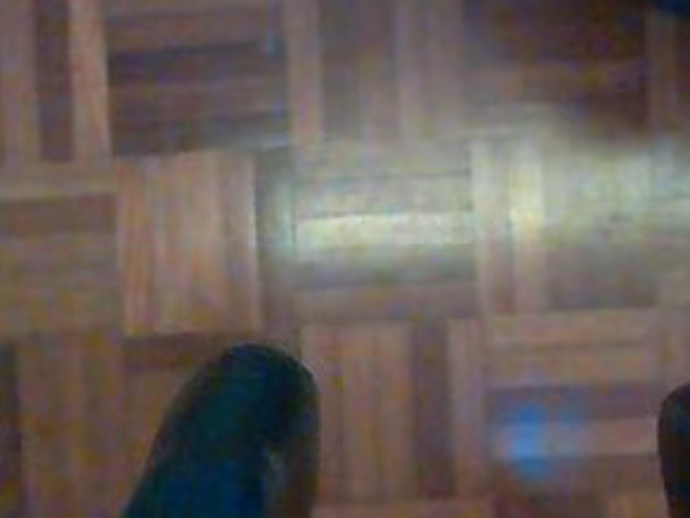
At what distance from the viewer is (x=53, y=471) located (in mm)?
679

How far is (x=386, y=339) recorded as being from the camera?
2.204ft

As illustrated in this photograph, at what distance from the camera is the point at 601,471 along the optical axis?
648mm

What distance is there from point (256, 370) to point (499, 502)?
1.939 feet

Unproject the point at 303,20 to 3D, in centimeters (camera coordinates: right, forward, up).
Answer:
(-2.7, 69.8, 16.6)

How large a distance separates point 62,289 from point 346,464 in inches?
9.28

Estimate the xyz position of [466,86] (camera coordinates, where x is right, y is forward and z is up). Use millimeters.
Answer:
(87, 683, 120)

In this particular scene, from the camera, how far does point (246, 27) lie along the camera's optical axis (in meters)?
0.700

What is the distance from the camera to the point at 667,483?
0.103m

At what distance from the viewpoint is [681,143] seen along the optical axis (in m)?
0.665

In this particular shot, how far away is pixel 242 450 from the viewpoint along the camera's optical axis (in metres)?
0.078

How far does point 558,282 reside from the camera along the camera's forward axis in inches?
26.16

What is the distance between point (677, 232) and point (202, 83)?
1.153 feet

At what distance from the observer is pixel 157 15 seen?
70.7 cm

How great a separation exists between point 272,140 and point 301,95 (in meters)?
0.037

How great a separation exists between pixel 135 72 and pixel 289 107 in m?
0.112

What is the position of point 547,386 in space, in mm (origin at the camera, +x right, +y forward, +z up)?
(143, 658, -91)

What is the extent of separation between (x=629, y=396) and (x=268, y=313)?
10.31 inches
